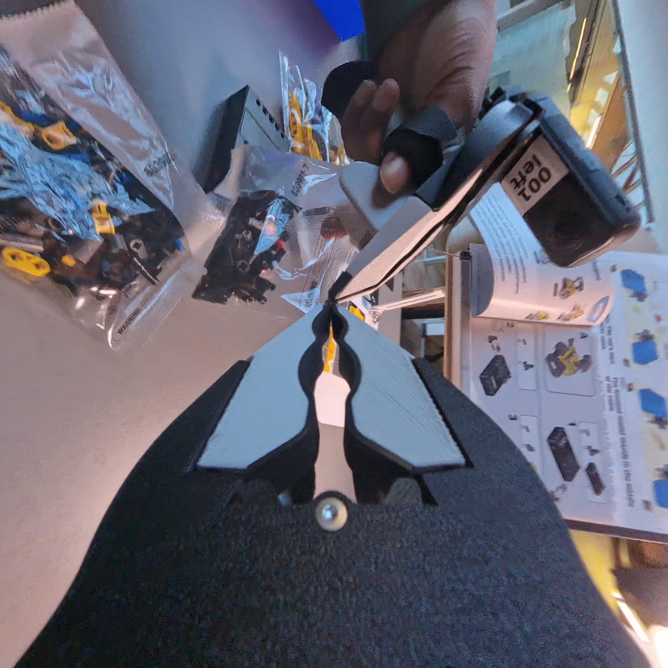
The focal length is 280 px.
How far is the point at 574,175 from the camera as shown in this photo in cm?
16.1

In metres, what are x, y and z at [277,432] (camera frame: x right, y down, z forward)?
(-0.014, 0.025, 0.071)

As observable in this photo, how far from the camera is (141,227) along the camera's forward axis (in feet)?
0.528

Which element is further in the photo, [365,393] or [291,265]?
[291,265]

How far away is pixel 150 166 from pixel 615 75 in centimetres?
627.9

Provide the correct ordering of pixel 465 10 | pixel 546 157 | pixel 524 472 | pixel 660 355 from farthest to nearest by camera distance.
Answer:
pixel 660 355 → pixel 546 157 → pixel 465 10 → pixel 524 472

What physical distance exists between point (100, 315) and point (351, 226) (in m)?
0.152

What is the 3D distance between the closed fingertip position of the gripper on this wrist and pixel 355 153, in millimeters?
117

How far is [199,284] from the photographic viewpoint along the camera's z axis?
19.8 cm

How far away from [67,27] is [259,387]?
20.7cm

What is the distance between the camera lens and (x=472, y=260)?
316 mm

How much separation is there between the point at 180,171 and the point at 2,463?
178mm

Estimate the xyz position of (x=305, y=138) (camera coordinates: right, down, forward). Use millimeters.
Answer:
(-30, -206, 296)

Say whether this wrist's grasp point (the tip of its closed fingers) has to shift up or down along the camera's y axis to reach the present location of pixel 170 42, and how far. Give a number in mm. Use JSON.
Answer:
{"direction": "up", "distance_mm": 189}

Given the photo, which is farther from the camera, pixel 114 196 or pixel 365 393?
pixel 114 196

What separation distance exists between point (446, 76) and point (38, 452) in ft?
0.913

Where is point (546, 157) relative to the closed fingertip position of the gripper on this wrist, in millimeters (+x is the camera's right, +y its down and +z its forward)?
(130, -93, 18)

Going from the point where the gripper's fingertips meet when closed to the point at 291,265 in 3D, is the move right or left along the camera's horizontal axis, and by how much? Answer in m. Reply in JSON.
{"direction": "left", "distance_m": 0.024}

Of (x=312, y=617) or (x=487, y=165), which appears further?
(x=487, y=165)

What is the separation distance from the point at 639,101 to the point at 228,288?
5.537 m

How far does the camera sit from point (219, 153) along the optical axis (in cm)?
22.0

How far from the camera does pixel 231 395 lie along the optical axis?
8.2cm

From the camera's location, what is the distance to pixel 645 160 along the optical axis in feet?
10.409

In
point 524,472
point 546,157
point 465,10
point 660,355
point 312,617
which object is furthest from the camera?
point 660,355

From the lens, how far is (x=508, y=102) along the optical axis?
0.144m

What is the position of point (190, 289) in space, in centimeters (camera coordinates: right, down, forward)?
(-10.4, -3.2, 20.2)

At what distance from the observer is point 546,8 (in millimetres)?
4189
